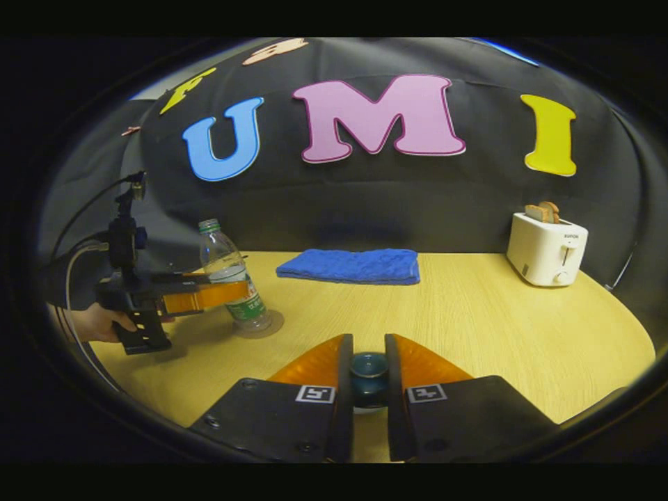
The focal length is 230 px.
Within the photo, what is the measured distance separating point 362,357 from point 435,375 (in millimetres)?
44

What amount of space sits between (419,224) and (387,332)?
34.7 centimetres

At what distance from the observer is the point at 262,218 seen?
0.658 m

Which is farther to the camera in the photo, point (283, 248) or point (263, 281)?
point (283, 248)

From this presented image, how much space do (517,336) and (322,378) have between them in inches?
12.40

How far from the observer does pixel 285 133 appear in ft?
1.603

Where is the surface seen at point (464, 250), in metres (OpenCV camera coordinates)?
(0.362, -0.001, 0.543)

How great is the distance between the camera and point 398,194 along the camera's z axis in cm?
50.8

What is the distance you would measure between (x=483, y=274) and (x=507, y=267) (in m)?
0.095

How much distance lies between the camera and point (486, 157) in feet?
1.258

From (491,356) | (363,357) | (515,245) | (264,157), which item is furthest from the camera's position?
(264,157)

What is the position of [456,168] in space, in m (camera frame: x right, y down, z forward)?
(0.275, -0.221, 0.427)

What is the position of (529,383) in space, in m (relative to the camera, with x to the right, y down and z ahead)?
(0.221, 0.181, 0.136)

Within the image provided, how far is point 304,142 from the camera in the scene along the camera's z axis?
492 millimetres

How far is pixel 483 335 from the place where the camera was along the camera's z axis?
9.77 inches

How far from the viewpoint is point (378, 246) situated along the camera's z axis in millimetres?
607

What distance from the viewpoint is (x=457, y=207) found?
0.480m

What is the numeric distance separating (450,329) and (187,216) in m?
0.806

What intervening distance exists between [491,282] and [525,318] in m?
0.142

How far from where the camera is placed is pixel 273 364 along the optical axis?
0.861 ft

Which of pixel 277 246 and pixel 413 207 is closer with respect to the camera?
pixel 413 207

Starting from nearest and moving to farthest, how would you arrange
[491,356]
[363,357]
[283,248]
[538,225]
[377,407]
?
[377,407] → [363,357] → [491,356] → [538,225] → [283,248]

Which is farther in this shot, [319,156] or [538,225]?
[319,156]
